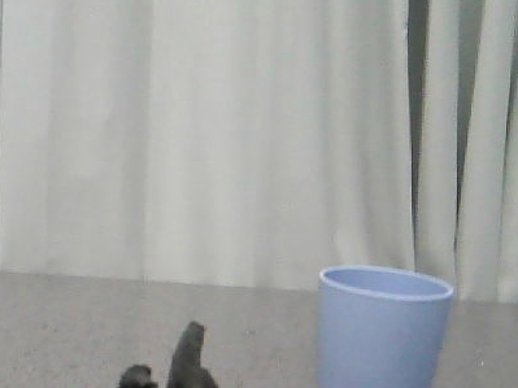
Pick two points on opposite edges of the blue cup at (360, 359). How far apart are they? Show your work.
True size ≈ 6.7 cm
Endpoints: (319, 351), (433, 374)
Size in the image = √((433 - 319)² + (374 - 351)²) = 116 px
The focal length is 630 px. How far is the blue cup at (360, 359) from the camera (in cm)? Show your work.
Depth = focal length · true size / size in the image = 630 · 6.7 / 116 = 36.4 cm
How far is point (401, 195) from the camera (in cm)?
77.2
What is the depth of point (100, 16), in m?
0.744
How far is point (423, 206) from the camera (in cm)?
78.7
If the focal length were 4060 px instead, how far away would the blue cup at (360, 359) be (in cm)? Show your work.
Depth = focal length · true size / size in the image = 4060 · 6.7 / 116 = 234.5 cm
